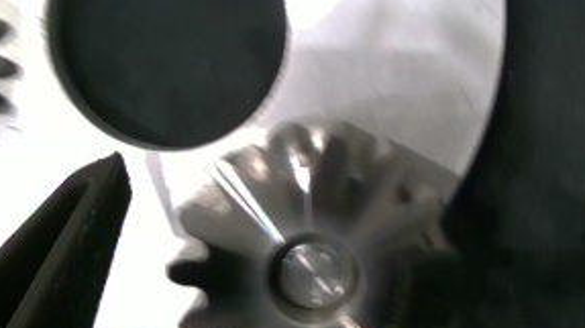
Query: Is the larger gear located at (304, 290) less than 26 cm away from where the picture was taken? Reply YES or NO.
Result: YES.
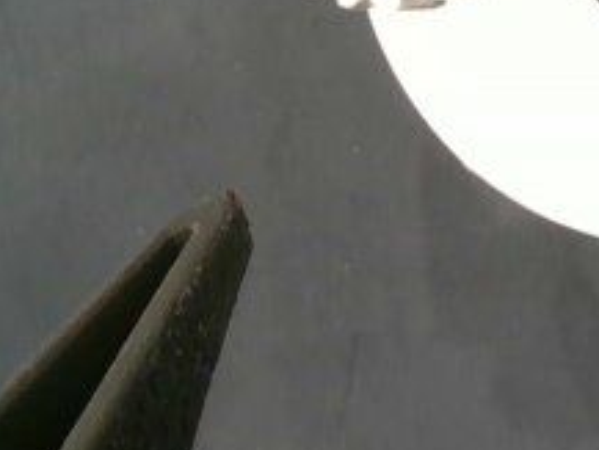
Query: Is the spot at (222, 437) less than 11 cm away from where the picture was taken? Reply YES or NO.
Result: NO.
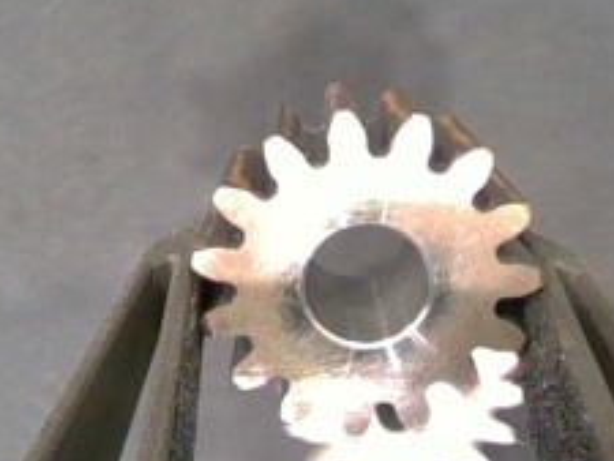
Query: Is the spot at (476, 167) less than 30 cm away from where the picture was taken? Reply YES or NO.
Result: YES.
